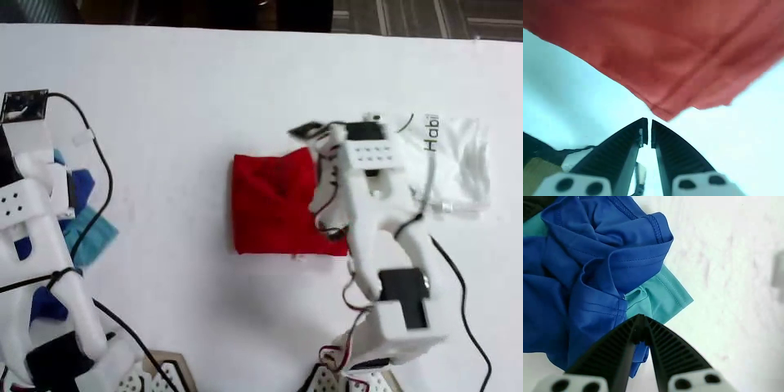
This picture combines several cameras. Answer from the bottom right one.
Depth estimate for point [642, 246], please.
167 mm
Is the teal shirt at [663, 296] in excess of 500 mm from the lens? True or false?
false
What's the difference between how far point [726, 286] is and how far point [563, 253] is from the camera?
48 mm
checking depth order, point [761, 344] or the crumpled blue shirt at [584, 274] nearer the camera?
the crumpled blue shirt at [584, 274]
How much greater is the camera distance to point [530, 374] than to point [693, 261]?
40 mm
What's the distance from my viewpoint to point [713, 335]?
223 mm
